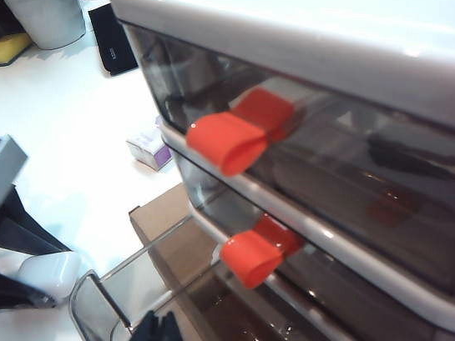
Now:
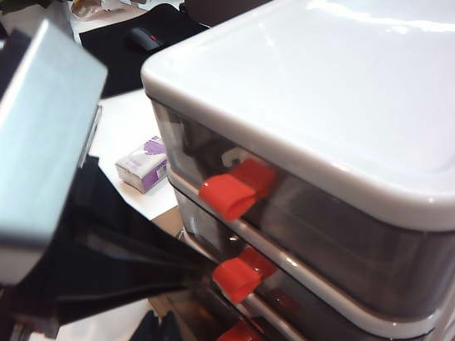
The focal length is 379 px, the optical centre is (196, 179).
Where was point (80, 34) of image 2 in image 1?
[89, 12]
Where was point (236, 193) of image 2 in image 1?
[236, 134]
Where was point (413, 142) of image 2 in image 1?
out of view
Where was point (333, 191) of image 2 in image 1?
[388, 99]
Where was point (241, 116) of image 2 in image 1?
[235, 11]
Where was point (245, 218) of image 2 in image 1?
[256, 173]
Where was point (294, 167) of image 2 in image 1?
[318, 73]
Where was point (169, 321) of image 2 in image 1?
on the gripper
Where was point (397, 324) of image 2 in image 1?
out of view
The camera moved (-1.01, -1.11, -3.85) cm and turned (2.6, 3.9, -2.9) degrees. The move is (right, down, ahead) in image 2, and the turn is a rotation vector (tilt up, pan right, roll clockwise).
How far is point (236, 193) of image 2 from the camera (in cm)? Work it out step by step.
In image 1: (236, 134)
Lens distortion: small
Without the rotation = (236, 134) rotated by (-2.6, -3.9, 2.9) degrees = (212, 153)
Parallax in y = 153 - 193 = -40 px
Pixels from centre = 153 - 179 = -26 px
Depth = (focal length × move down - pixels from centre × move ahead) / parallax = (379 × (-1.11) - (-26) × (-3.85)) / (-40) = (-420.69 - 100.1) / (-40) = -520.79 / (-40) = 13.0 cm
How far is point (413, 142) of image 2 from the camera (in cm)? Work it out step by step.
In image 1: out of view, so can't triangulate
Depth by eye ≈ 9.8 cm
